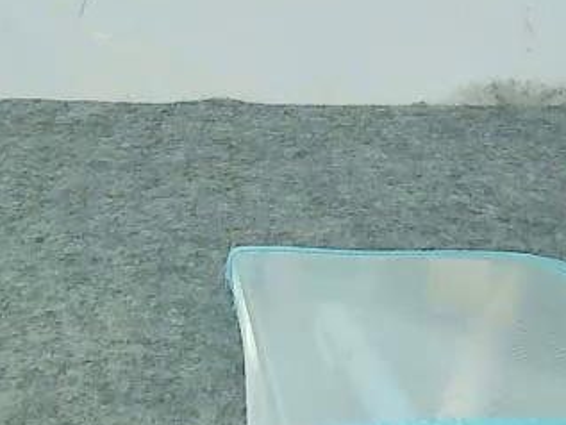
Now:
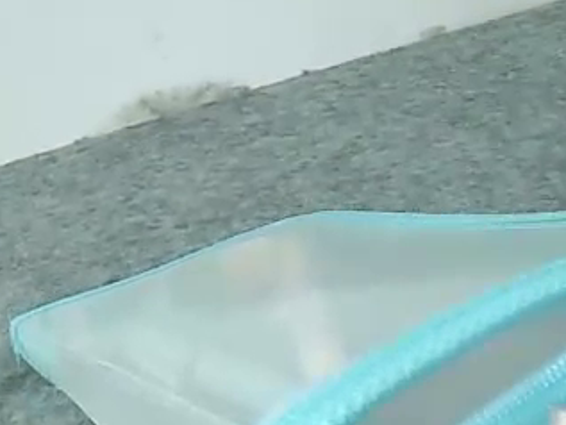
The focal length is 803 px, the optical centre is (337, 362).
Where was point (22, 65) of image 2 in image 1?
[398, 19]
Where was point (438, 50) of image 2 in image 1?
out of view
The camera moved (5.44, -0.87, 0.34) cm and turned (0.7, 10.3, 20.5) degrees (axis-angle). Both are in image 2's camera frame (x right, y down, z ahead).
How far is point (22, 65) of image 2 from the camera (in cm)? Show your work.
Same point in image 1: (398, 19)
Lens distortion: small
Without the rotation = (398, 19) rotated by (-0.7, -10.3, -20.5) degrees = (132, 51)
Shift in x = 132 - 22 = 110 px
Pixels from centre = 132 - 337 = -205 px
Depth = (focal length * move right - pixels from centre * move ahead) / shift = (803 * 5.44 - (-205) * 0.34) / 110 = (4368.32 - (-69.7)) / 110 = 4438.02 / 110 = 40.3 cm
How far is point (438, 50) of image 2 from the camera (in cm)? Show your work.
Same point in image 1: out of view, so can't triangulate
Estimated depth ~ 45.1 cm
